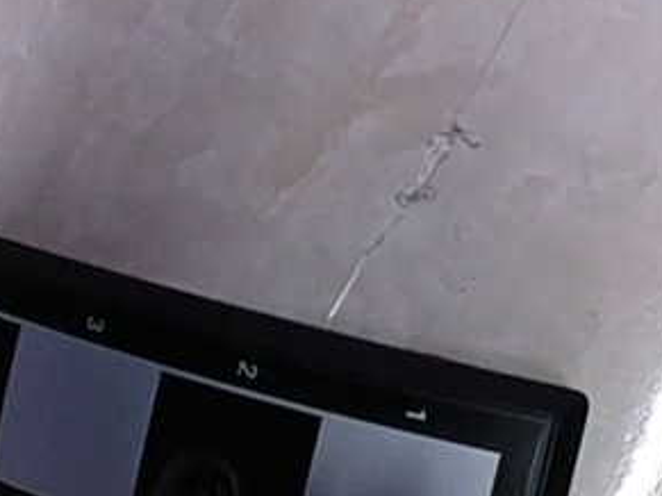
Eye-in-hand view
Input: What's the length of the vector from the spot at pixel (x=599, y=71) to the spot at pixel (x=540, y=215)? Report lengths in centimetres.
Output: Just about 3.5 cm.
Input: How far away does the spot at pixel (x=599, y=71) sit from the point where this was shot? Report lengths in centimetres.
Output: The spot at pixel (x=599, y=71) sits about 16.4 cm away.
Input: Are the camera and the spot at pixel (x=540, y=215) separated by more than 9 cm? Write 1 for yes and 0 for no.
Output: 1
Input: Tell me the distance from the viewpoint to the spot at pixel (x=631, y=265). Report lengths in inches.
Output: Maybe 6.2 in.
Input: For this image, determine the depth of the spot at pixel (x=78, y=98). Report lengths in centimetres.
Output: Maybe 17.7 cm.
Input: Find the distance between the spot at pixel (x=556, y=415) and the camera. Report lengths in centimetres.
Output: Depth: 13.9 cm.
